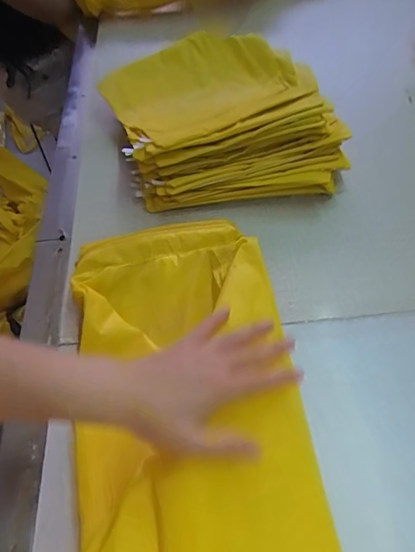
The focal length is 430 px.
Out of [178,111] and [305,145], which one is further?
[178,111]

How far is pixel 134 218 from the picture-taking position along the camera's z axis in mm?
634

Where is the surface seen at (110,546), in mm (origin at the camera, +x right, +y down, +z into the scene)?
(-70, 197, 313)

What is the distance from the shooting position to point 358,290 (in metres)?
0.535

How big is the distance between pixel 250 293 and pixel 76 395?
19.2 cm

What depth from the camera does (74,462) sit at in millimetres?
420

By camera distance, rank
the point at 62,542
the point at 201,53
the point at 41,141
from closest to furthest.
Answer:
the point at 62,542 → the point at 201,53 → the point at 41,141

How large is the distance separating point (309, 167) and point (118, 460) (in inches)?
17.69

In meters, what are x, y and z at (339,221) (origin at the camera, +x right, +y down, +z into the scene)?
(0.181, -0.076, 0.595)

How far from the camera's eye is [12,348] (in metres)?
0.319

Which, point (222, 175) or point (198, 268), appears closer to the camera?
point (198, 268)

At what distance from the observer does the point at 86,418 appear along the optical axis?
0.316 metres

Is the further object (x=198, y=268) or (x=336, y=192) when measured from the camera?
(x=336, y=192)

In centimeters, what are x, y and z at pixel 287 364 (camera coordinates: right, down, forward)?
(6.8, 7.5, 36.7)

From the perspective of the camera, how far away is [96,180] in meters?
0.856

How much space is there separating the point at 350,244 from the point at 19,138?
176.3 centimetres

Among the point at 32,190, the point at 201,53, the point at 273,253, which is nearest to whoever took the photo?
the point at 273,253

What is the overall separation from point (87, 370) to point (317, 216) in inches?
15.82

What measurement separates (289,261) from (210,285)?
11.4 centimetres

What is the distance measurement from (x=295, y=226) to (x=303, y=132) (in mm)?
136

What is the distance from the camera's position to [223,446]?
0.311 m

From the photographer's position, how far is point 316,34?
2.735ft

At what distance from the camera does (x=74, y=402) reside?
0.312m
